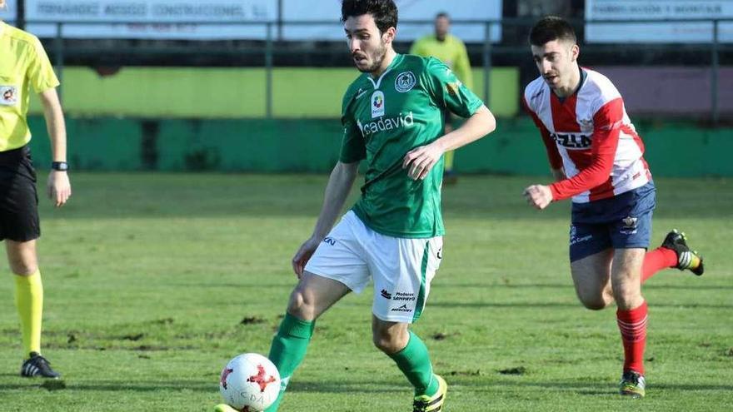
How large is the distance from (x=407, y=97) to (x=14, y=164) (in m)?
3.55

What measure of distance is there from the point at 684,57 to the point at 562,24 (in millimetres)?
30881

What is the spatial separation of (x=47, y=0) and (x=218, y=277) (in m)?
25.7

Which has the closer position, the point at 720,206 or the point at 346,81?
the point at 720,206

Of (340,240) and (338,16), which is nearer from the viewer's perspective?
(340,240)

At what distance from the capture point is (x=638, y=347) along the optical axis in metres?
14.8

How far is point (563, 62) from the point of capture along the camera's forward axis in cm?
1437

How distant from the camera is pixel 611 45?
149 feet

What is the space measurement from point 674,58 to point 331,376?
30021 mm

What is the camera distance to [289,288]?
74.2 ft

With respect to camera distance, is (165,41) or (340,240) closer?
(340,240)

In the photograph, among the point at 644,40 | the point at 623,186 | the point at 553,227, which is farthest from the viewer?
the point at 644,40

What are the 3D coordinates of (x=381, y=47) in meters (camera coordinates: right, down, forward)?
(0.06, -0.69, 12.64)

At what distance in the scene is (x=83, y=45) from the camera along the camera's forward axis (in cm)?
4844

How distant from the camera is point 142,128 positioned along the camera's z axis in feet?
150

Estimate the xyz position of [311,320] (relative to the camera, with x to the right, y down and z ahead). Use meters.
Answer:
(-0.24, 0.50, 12.55)

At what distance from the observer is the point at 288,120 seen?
45406mm

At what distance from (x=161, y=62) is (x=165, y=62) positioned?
0.10 metres

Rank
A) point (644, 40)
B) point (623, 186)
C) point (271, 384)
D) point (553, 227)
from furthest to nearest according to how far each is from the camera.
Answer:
1. point (644, 40)
2. point (553, 227)
3. point (623, 186)
4. point (271, 384)

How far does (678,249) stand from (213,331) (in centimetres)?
320

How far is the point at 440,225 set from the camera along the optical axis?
12836mm

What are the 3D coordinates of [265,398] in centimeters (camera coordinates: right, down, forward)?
(-43, 81, 1220)

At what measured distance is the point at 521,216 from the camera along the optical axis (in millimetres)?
32812
